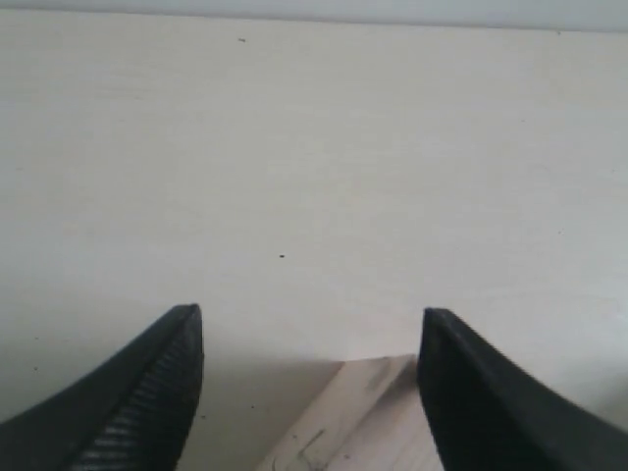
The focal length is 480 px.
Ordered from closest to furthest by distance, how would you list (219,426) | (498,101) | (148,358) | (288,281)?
(148,358)
(219,426)
(288,281)
(498,101)

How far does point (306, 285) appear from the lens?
213 mm

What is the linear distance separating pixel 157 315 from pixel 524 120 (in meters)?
0.208

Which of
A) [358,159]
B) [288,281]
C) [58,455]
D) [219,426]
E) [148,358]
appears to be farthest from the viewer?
[358,159]

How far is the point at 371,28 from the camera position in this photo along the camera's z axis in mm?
259

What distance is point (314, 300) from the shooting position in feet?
0.693

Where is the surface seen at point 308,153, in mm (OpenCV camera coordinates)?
(-2, -29, 233)

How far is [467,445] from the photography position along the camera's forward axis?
0.091m

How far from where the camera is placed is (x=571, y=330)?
8.96 inches

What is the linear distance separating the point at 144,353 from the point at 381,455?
5.54 inches

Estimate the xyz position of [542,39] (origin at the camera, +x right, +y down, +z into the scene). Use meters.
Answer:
(0.131, -0.099, 0.278)

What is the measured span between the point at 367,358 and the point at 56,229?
142mm

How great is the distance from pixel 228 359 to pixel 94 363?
0.167ft

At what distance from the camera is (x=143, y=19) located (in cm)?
24.0

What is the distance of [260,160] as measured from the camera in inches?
8.97

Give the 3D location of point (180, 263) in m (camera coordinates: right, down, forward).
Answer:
(-0.057, 0.021, 0.207)

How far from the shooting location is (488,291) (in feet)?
0.743

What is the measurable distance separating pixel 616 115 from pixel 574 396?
0.155 meters

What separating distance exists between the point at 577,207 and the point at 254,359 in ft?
0.584

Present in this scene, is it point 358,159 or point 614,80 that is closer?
point 358,159

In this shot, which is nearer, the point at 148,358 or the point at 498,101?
the point at 148,358

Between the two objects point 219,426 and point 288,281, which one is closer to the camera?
point 219,426

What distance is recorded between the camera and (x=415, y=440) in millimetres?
200
